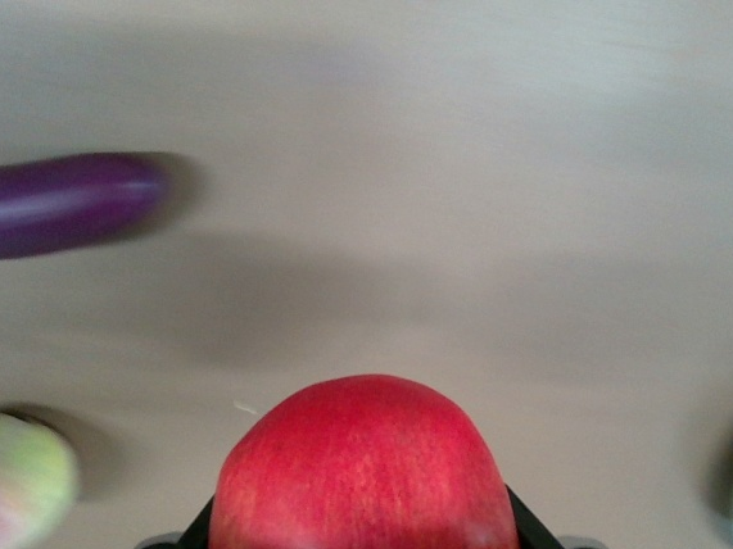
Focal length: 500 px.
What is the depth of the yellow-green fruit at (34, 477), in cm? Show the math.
True size ≈ 7.1 cm
Endpoints: (34, 422), (34, 545)
Size in pixels = 545 - 422 = 123 px
Distance = focal length × true size / size in pixels = 500 × 7.1 / 123 = 28.9 cm
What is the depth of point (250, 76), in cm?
22.2
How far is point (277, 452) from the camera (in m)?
0.114
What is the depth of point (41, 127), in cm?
22.5
